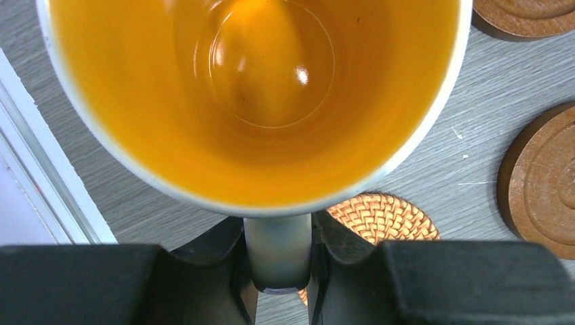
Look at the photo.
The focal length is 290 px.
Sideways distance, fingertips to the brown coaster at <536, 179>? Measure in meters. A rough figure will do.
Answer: 0.17 to the right
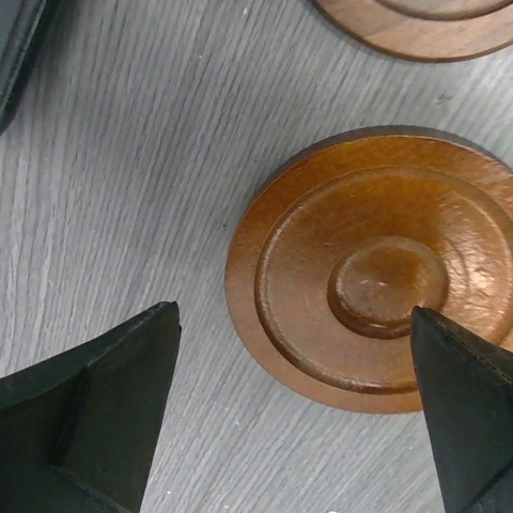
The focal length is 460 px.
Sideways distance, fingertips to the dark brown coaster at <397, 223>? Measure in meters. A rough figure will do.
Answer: 0.03 to the right
